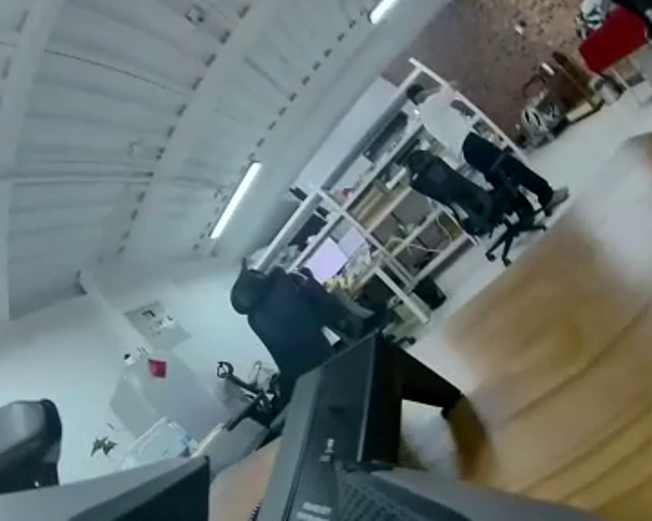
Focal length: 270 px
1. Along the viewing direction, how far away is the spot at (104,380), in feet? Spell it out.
six feet
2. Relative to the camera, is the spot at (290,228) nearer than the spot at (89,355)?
no
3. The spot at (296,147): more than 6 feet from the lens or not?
yes
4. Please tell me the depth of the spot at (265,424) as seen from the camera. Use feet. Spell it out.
four feet
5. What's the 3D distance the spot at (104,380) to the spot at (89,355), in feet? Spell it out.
one foot
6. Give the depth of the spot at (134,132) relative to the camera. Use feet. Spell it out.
six feet
